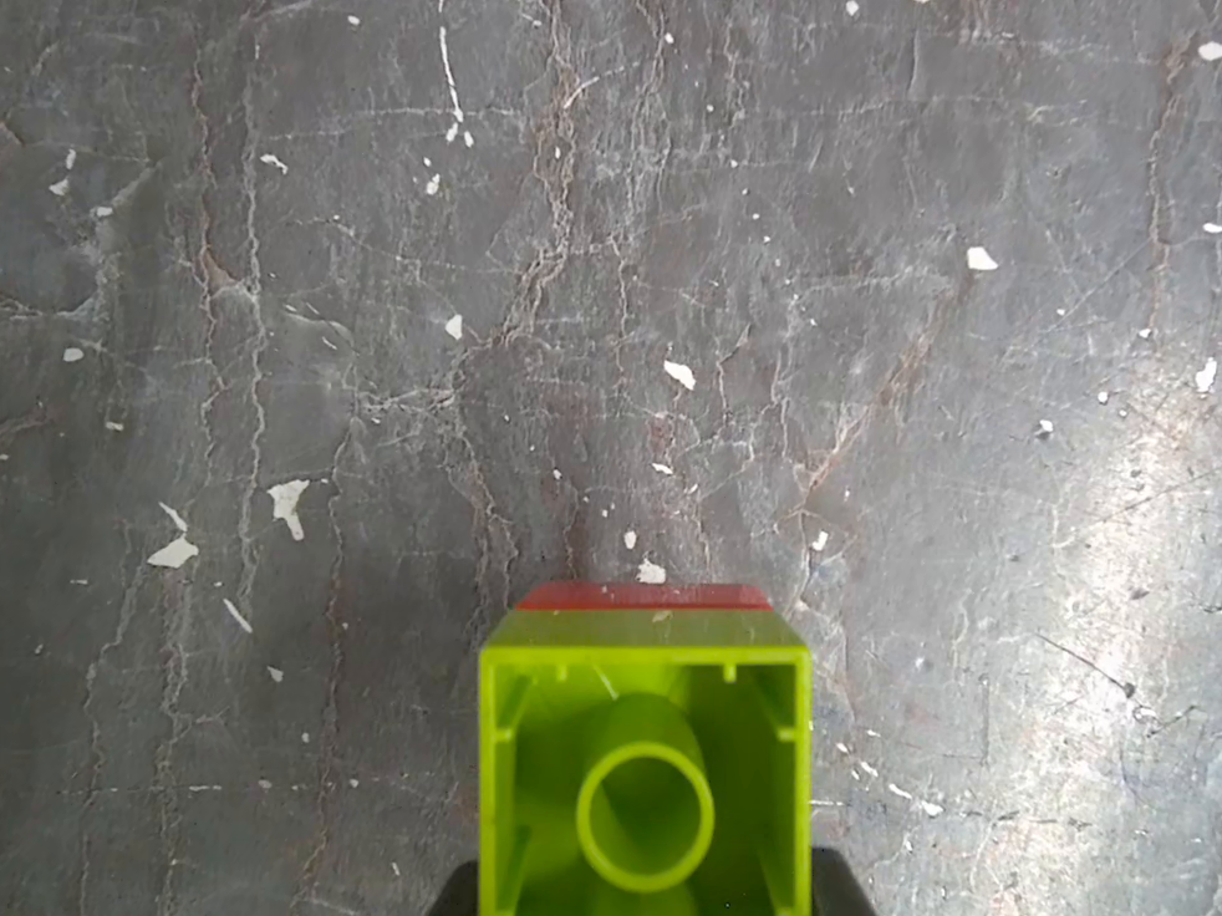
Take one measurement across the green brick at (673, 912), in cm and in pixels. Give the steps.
Real size: about 2.9 cm
Endpoints: (479, 912), (808, 912)
Size in the image = 808 - 479 = 329 px
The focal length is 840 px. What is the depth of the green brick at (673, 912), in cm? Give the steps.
Depth = focal length * real size / size in the image = 840 * 2.9 / 329 = 7.4 cm
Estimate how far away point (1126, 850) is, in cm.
15.5
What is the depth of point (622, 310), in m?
0.159
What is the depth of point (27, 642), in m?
0.161
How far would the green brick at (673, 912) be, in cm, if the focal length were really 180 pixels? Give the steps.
Depth = focal length * real size / size in the image = 180 * 2.9 / 329 = 1.6 cm
